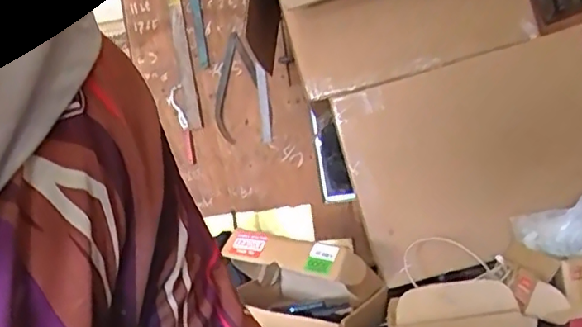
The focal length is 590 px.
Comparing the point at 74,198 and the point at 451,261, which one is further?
the point at 451,261

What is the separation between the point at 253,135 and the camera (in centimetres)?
192.2

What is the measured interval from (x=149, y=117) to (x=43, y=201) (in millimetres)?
68

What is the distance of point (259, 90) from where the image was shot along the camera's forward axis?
1880 millimetres

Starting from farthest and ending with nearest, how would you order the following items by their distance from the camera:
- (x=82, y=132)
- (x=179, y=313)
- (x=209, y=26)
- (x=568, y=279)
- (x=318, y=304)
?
(x=209, y=26), (x=318, y=304), (x=568, y=279), (x=179, y=313), (x=82, y=132)

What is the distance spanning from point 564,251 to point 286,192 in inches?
40.84

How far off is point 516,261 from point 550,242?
75 millimetres

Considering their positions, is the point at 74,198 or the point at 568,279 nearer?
the point at 74,198

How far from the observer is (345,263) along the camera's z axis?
1.036 meters

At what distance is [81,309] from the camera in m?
0.201

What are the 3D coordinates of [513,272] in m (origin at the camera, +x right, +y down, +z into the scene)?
(0.390, 0.190, 1.029)

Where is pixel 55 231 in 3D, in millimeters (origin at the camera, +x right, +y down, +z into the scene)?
(-79, 23, 199)

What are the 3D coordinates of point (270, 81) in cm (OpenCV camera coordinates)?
(-6.4, -26.0, 185.8)

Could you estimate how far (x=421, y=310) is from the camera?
98.7 centimetres

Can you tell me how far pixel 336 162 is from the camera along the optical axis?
208.8cm

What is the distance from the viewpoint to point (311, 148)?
190.7 cm

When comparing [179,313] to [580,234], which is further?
[580,234]

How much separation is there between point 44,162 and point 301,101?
166.2 cm

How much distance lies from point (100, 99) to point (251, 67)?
164.6cm

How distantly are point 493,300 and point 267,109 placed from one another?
110.0cm

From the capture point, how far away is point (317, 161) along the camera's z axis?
6.354 feet

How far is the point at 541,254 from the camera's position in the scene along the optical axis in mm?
1023

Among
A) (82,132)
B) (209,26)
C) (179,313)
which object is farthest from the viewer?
(209,26)
